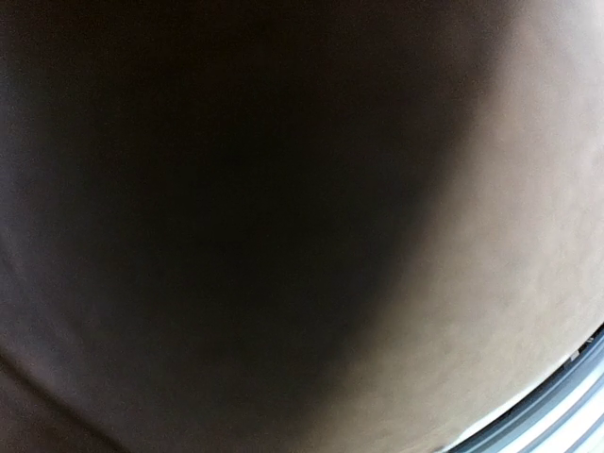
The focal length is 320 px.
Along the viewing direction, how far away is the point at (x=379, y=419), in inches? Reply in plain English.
The range from the camera to the point at (x=379, y=419) is 3.4 in.
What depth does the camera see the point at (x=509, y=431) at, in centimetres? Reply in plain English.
The z-distance from the camera to the point at (x=509, y=431) is 13.7 cm.
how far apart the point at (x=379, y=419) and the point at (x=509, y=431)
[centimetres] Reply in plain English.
A straight line from the point at (x=379, y=419) to the point at (x=509, y=431) would be 13.2 cm long.
